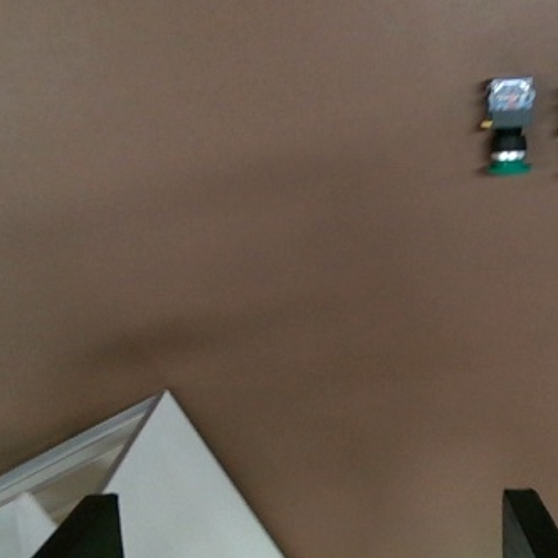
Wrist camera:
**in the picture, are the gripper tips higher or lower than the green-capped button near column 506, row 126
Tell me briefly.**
In the picture, the gripper tips appear lower than the green-capped button near column 506, row 126.

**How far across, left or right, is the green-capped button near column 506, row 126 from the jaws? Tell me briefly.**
That's 13.9cm to the right.

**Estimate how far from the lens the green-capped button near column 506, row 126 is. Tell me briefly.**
53.4cm or so.

